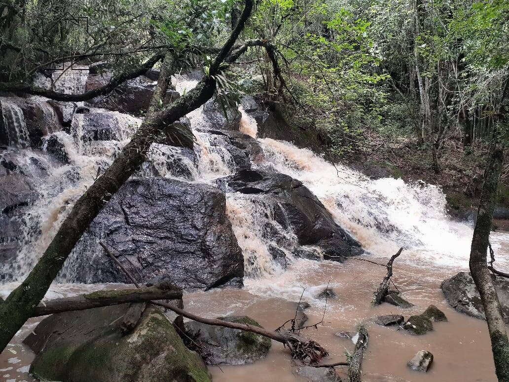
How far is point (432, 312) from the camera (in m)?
4.770
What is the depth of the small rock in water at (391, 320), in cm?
455.9
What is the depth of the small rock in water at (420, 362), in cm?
354.3
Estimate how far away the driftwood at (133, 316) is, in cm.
294.7
